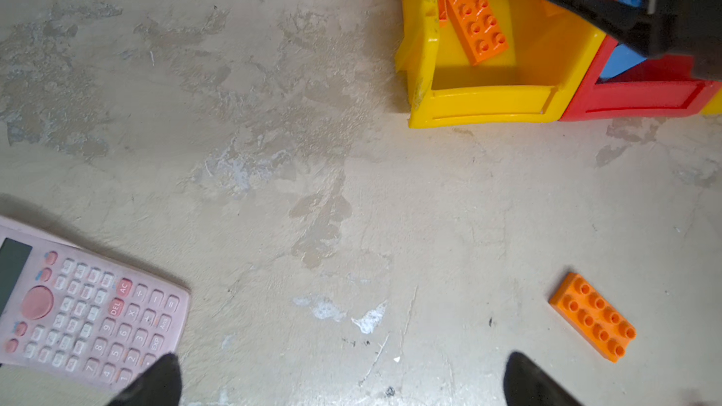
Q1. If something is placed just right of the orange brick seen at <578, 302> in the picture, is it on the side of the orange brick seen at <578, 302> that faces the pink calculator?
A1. No

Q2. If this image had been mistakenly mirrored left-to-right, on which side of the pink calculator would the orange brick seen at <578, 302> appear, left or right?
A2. Left

